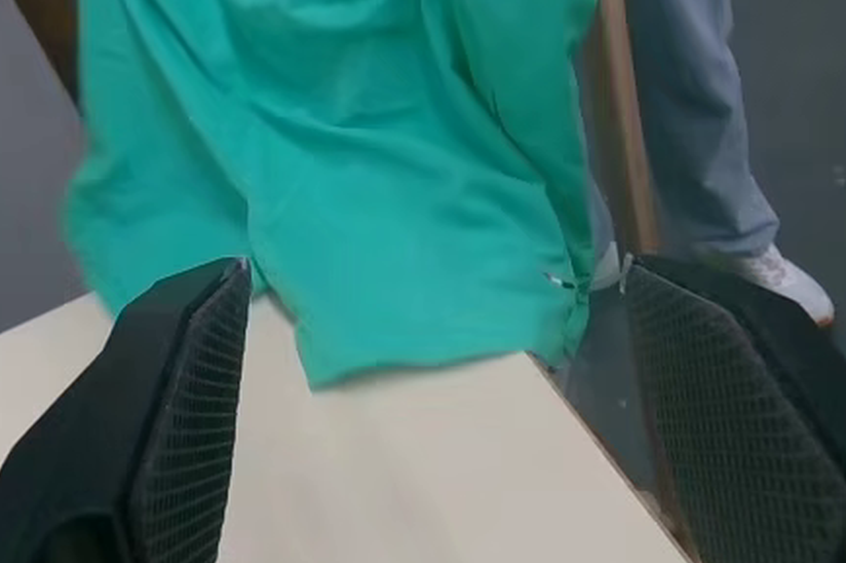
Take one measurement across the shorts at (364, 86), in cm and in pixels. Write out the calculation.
True size ≈ 29.0 cm
Edges: (81, 80), (580, 91)
Size in the image = √((580 − 81)² + (91 − 80)²) = 499 px
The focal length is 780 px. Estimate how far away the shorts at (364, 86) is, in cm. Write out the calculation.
Depth = focal length × true size / size in the image = 780 × 29.0 / 499 = 45.3 cm
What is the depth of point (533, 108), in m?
0.433
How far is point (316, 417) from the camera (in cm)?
36.7
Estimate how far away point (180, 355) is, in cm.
7.5
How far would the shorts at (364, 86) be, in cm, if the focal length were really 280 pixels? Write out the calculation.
Depth = focal length × true size / size in the image = 280 × 29.0 / 499 = 16.3 cm
